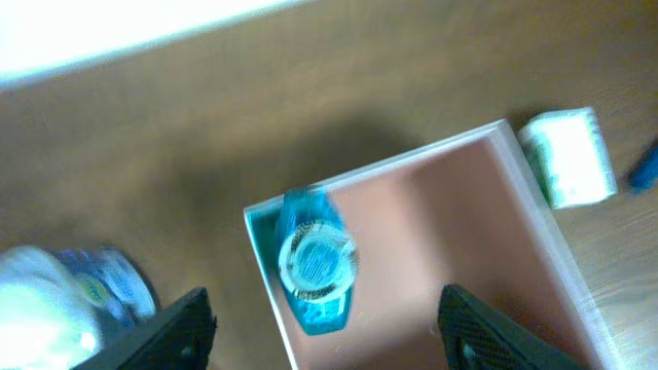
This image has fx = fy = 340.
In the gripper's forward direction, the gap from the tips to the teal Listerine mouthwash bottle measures 0.034 metres.
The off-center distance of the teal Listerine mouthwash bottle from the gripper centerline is 0.003 metres left.
